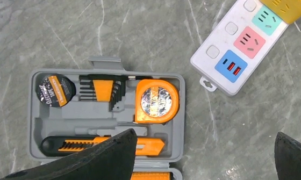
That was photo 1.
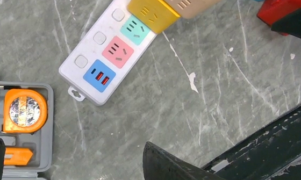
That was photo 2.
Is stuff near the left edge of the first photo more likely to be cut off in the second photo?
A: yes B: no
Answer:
A
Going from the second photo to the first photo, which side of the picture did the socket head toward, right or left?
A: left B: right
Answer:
B
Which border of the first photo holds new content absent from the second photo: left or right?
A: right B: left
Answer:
B
